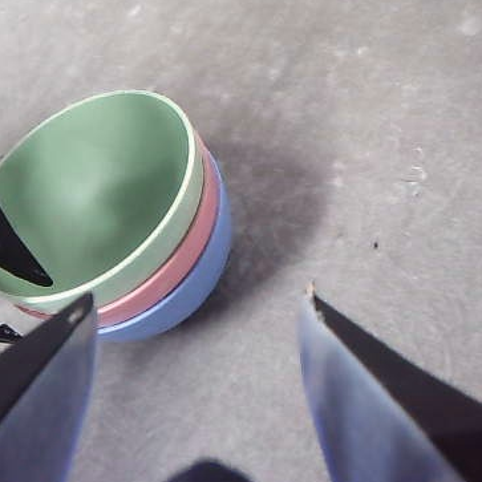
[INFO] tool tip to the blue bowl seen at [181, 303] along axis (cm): 18.1
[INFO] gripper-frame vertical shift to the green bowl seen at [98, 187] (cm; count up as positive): -7.8
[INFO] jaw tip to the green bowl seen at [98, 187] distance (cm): 30.0
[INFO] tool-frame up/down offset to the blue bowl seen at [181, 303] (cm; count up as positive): -11.1
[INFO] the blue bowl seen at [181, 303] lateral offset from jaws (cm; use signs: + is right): -1.0
